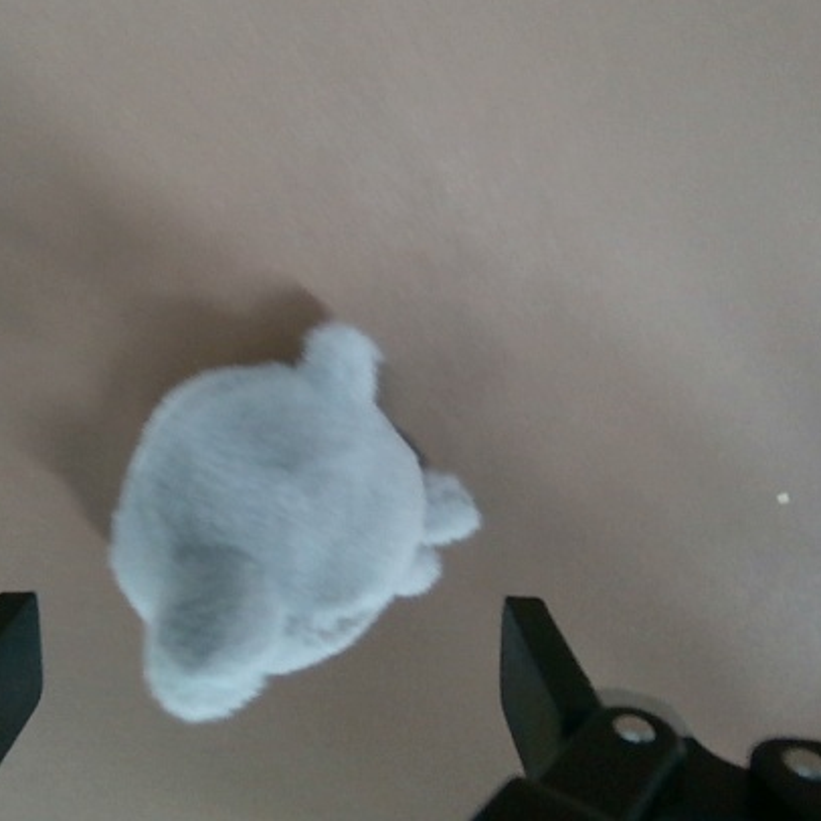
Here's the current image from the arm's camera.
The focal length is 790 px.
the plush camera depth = 199 mm
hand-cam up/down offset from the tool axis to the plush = 17 mm up
